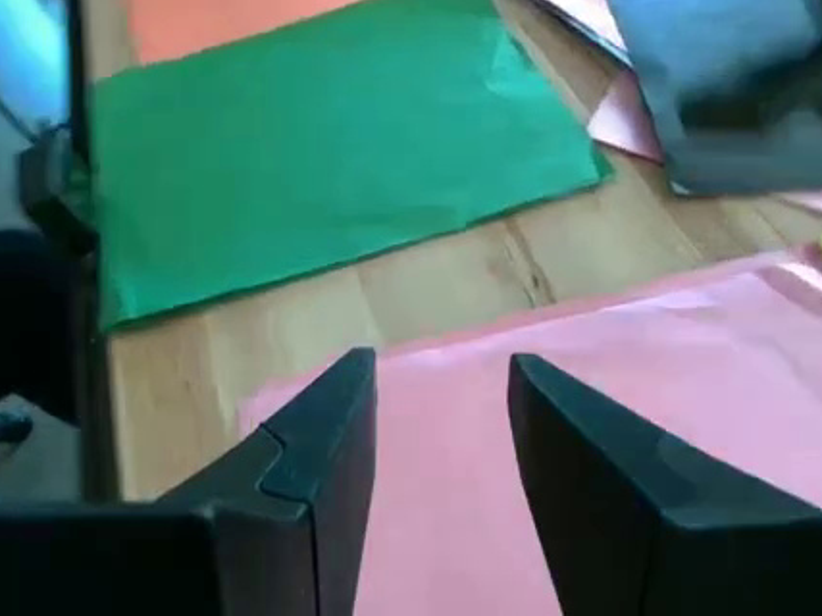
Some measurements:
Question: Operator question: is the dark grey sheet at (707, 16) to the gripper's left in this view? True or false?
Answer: False

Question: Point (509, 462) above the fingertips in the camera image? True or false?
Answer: False

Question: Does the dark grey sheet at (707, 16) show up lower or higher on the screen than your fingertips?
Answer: Higher

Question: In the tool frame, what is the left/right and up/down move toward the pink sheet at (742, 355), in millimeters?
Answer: Right by 160 millimeters, then down by 88 millimeters

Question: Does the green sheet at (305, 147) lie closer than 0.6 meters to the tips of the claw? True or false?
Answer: True

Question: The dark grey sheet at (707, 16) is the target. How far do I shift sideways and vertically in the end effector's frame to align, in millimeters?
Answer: Right by 212 millimeters, then up by 71 millimeters

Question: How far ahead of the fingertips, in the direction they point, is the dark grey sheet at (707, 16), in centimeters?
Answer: 37.4 centimeters

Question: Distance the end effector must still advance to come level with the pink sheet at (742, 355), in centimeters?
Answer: 17.2 centimeters

